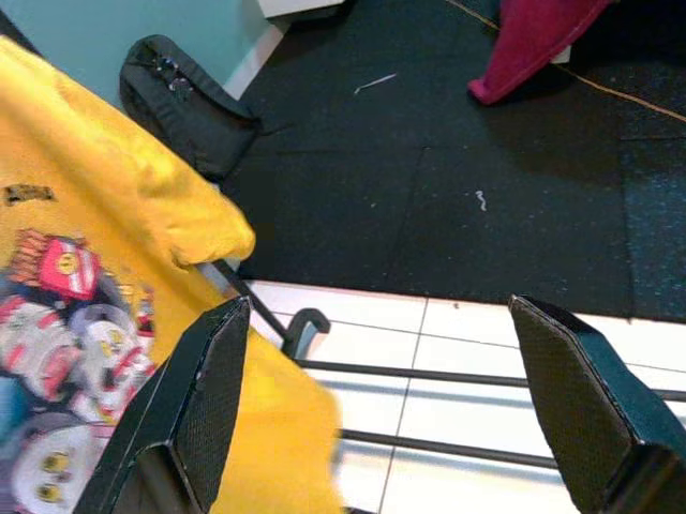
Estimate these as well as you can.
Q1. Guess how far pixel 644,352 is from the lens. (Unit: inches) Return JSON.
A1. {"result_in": 25.9}

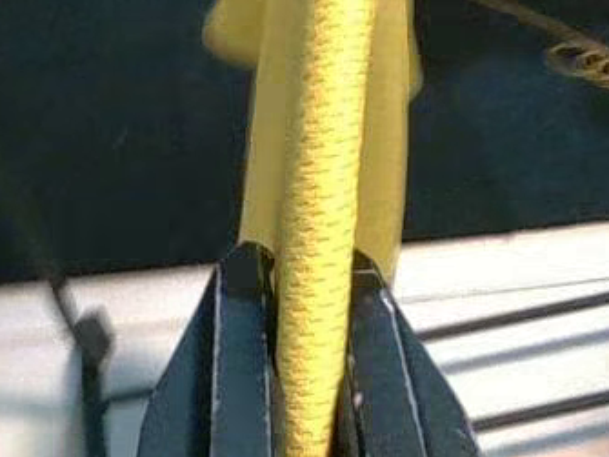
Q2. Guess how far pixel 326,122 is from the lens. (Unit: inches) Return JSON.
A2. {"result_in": 3.1}

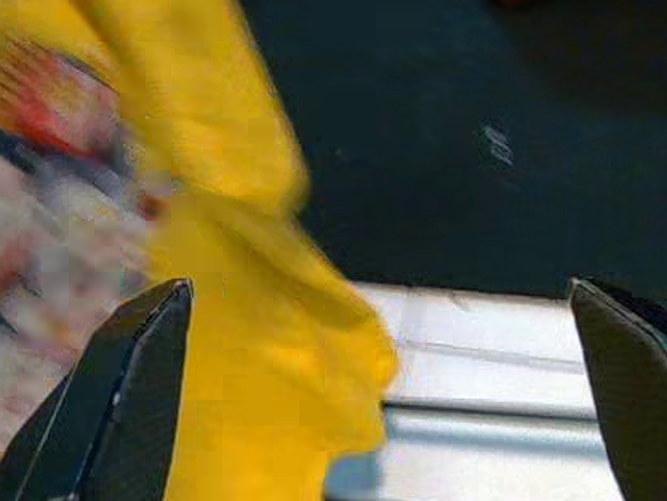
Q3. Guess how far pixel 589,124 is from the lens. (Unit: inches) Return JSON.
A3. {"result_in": 36.6}

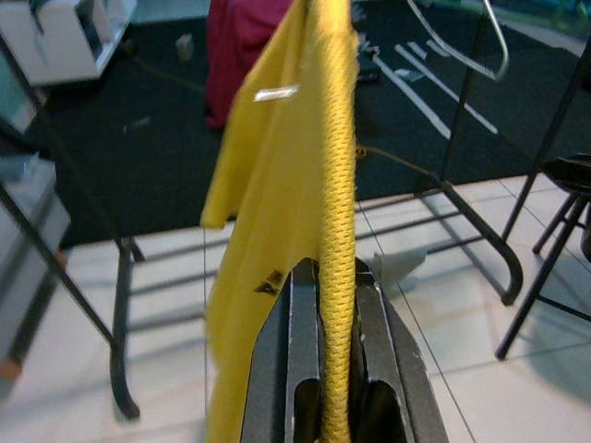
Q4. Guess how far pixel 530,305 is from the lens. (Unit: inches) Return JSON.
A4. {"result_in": 31.7}

